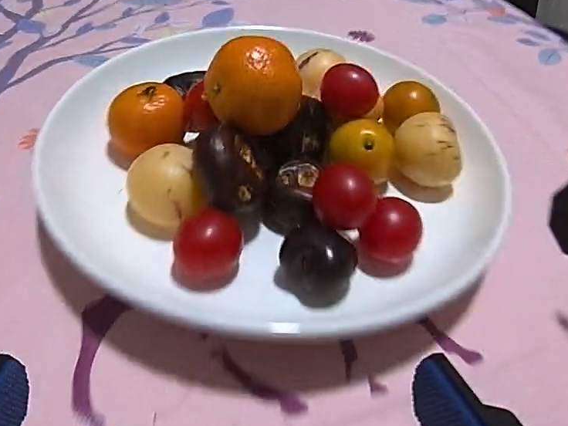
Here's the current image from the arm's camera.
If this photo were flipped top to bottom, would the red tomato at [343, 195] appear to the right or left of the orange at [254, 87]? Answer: right
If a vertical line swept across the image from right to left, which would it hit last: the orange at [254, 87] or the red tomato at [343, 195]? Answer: the orange
